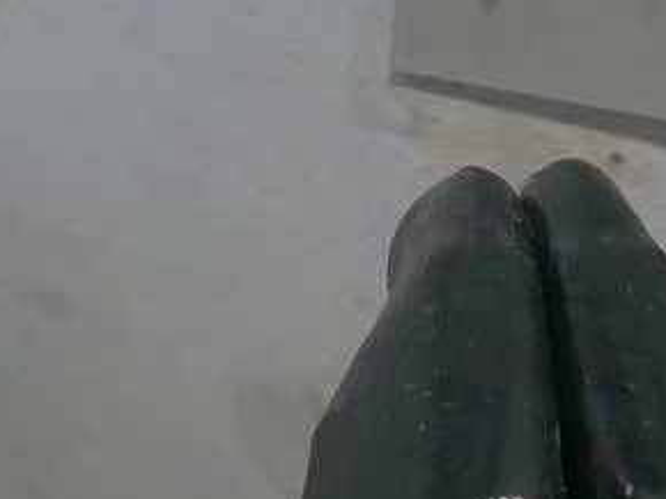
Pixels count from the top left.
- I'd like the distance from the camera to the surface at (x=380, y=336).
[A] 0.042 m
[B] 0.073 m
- B
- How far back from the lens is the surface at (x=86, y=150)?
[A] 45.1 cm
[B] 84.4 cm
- A
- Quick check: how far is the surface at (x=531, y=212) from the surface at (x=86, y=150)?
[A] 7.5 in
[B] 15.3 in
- B
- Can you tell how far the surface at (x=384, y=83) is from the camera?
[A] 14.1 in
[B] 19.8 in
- A
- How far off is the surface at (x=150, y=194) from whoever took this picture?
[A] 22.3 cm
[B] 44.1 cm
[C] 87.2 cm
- B
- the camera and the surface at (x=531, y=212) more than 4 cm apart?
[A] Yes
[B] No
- A
